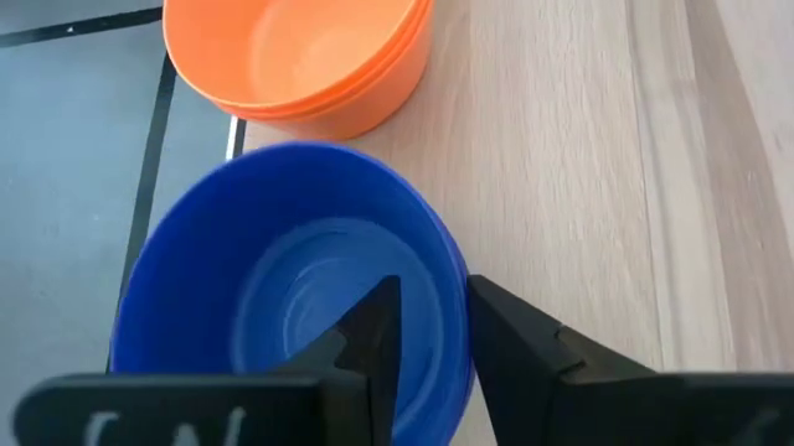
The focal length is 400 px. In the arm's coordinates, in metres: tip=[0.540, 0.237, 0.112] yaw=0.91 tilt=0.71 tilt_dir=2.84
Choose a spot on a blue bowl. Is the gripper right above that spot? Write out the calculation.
Blue bowl: at (293, 309)
Going straight down, the gripper lands at: (469, 317)
Error right in the picture: about -0.064 m
Error up in the picture: about 0.003 m
Picture right, in the arm's axes = (cos(yaw), sin(yaw)) = (cos(0.91), sin(0.91)) = (0.614, 0.790)
Picture up, in the arm's axes = (-sin(yaw), cos(yaw)) = (-0.790, 0.614)
Move = error right * picture right + error up * picture up = -0.064 * (0.614, 0.790) + 0.003 * (-0.790, 0.614) = (-0.042, -0.049) m
Target = tip + move = (0.540, 0.237) + (-0.042, -0.049) = (0.498, 0.188) m
Distance to move = sqrt((-0.042)^2 + (-0.049)^2) = 0.065 m
Lined up (within 0.02 m)? 0.065 >= 0.02, so no
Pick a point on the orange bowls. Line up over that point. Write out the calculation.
Orange bowls: at (303, 56)
Going straight down, the gripper lands at: (469, 317)
Error right in the picture: about -0.076 m
Error up in the picture: about 0.136 m
Picture right, in the arm's axes = (cos(yaw), sin(yaw)) = (cos(0.91), sin(0.91)) = (0.614, 0.790)
Picture up, in the arm's axes = (-sin(yaw), cos(yaw)) = (-0.790, 0.614)
Move = error right * picture right + error up * picture up = -0.076 * (0.614, 0.790) + 0.136 * (-0.790, 0.614) = (-0.154, 0.023) m
Target = tip + move = (0.540, 0.237) + (-0.154, 0.023) = (0.386, 0.260) m
Distance to move = sqrt((-0.154)^2 + 0.023^2) = 0.156 m
Lined up to begin with (within 0.02 m)? 0.156 >= 0.02, so no
